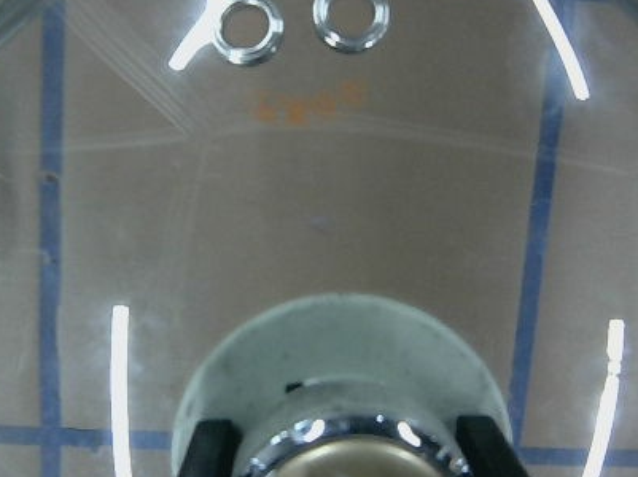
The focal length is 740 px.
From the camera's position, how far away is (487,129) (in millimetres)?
344

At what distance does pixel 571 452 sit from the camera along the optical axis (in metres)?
0.424

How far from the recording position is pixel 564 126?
350mm

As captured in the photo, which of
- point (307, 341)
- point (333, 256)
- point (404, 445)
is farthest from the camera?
point (333, 256)

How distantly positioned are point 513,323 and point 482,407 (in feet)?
0.813

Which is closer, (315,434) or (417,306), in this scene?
(315,434)

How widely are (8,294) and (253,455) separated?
0.776 ft

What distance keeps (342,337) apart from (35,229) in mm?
217

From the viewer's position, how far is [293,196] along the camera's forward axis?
32.8 cm

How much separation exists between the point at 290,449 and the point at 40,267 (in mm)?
235

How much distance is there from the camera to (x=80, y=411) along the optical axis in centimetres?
37.0

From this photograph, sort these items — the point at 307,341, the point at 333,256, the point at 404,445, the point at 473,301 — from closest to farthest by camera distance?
the point at 404,445, the point at 307,341, the point at 333,256, the point at 473,301

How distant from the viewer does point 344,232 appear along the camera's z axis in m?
0.342

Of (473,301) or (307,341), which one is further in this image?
(473,301)

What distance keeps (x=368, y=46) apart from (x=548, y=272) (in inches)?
6.21

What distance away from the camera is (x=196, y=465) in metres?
0.137

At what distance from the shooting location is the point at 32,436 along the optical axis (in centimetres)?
36.6

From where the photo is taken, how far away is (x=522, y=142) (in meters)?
0.351

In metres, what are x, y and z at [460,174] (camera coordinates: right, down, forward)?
(0.066, -0.030, 0.348)

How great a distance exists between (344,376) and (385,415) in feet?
0.060

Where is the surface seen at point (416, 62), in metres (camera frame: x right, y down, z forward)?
(0.043, -0.077, 0.322)

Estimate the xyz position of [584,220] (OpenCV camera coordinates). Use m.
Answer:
(0.130, -0.009, 0.370)

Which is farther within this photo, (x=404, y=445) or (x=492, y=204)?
(x=492, y=204)
